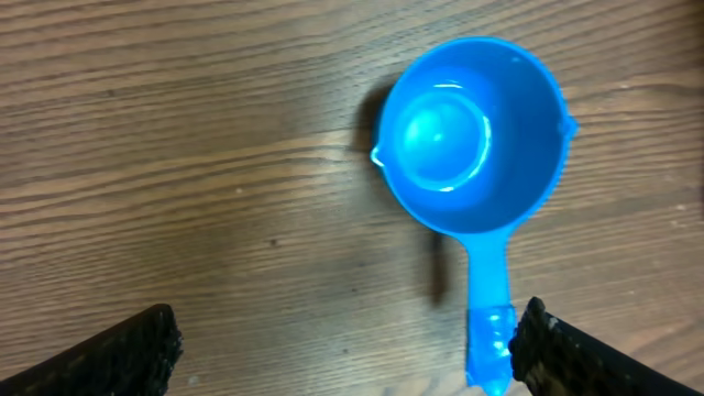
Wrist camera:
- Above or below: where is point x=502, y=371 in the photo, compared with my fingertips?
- In the photo, point x=502, y=371 is below the fingertips.
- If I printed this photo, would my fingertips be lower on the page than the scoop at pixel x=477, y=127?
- Yes.
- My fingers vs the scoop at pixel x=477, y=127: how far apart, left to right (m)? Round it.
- 0.07 meters to the right to line up with the scoop at pixel x=477, y=127.
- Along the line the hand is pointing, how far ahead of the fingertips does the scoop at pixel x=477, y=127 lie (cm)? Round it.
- About 12 centimeters along the axis.
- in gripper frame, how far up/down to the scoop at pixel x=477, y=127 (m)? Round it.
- The up/down offset of the scoop at pixel x=477, y=127 from the tool axis, in the gripper's frame, is 0.02 meters up.
